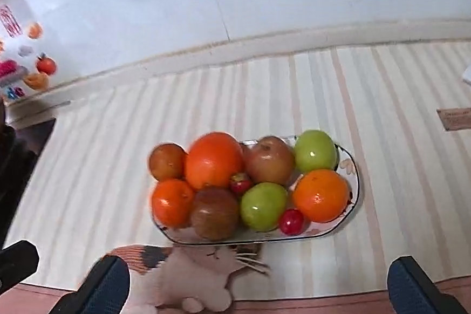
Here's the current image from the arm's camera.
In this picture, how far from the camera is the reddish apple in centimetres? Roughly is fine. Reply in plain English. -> Roughly 40 centimeters.
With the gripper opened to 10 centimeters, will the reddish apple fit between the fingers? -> yes
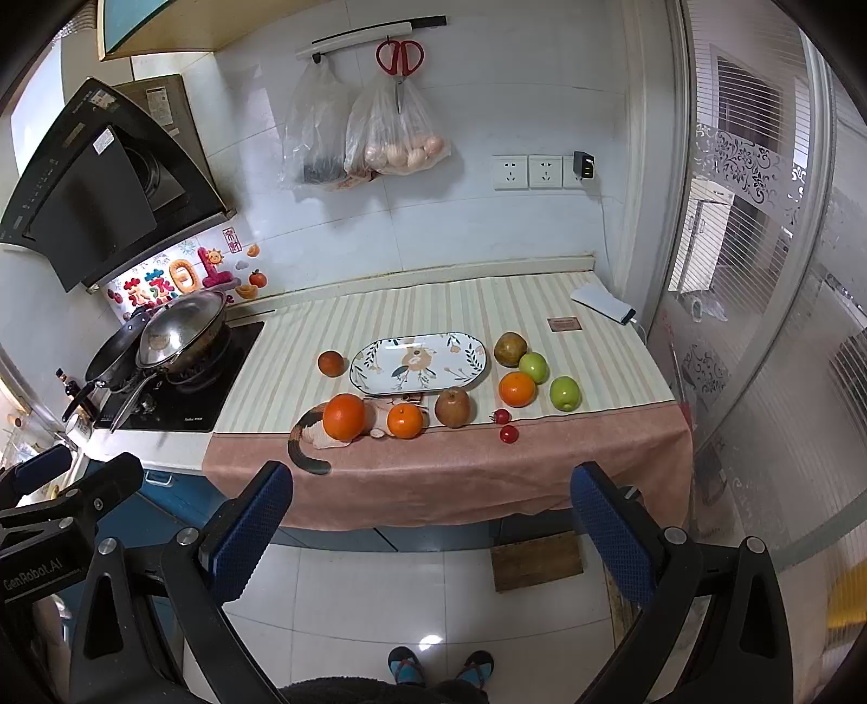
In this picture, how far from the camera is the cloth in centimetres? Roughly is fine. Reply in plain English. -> Roughly 53 centimeters.
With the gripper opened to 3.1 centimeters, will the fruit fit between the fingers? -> no
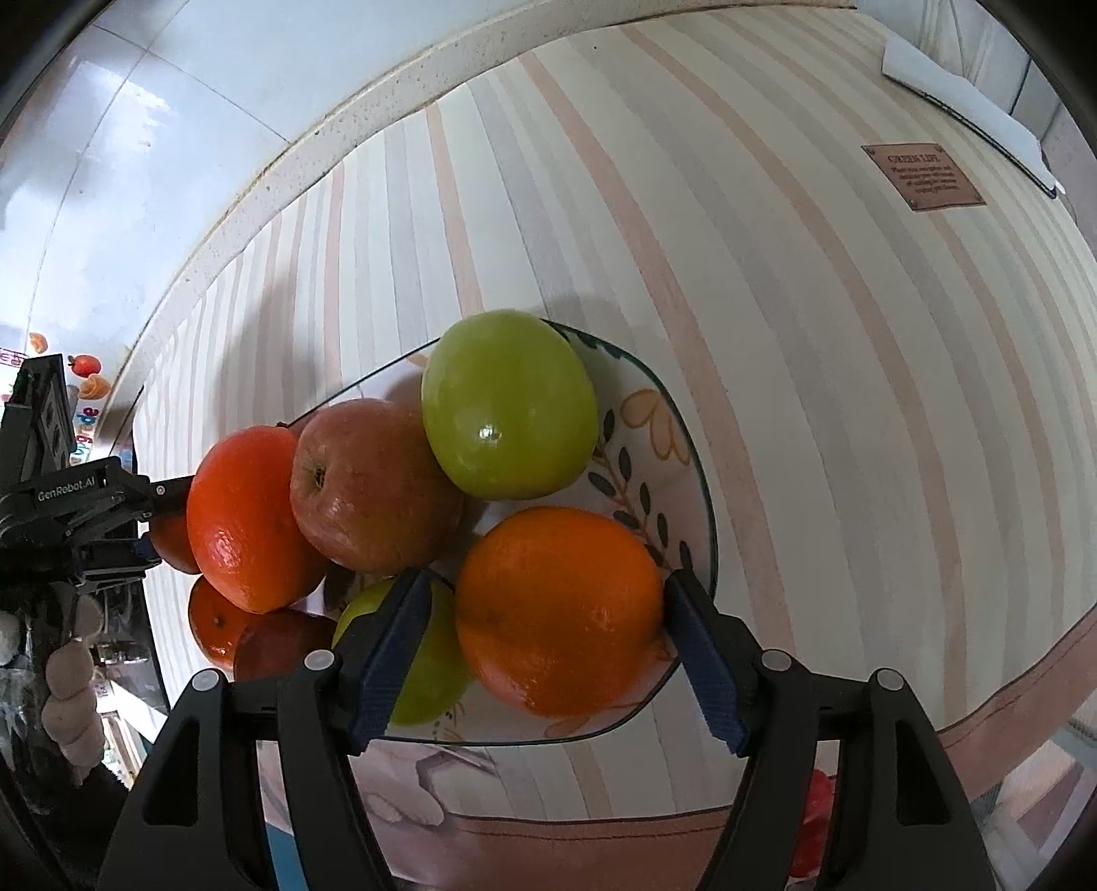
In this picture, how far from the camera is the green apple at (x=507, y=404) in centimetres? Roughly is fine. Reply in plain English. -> Roughly 11 centimeters.
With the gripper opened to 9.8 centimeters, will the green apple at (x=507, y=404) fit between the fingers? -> yes
